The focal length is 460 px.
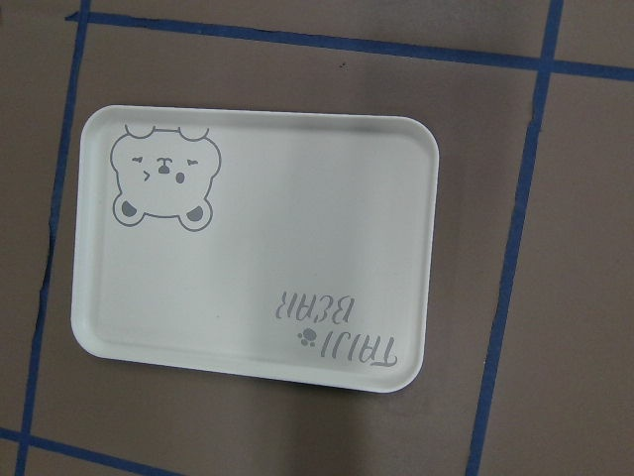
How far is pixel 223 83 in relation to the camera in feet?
1.30

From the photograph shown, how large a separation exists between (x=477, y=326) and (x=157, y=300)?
0.900 ft

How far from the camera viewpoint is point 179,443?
16.04 inches

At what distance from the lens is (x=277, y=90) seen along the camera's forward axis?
0.39 m

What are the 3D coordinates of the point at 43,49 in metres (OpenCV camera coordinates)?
(-0.255, -0.173, 0.422)

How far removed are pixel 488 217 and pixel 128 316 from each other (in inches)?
12.65

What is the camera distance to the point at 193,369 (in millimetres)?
403

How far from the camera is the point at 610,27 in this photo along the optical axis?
0.35 m

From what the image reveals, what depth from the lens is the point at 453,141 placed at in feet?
1.21

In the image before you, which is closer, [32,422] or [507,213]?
[507,213]

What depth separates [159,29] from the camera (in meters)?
0.41

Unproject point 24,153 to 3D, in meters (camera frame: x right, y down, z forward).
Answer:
(-0.275, -0.078, 0.427)

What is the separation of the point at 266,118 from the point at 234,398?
243 mm

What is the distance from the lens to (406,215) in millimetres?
373

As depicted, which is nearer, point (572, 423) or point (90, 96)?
point (572, 423)

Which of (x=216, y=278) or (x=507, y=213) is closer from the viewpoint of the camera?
(x=507, y=213)

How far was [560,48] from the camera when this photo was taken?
1.175ft

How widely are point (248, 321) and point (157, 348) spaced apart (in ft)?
0.28

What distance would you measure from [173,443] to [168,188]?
22.7 cm

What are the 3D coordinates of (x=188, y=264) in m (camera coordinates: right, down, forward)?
(-0.114, 0.024, 0.402)

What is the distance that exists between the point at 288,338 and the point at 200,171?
0.537 feet
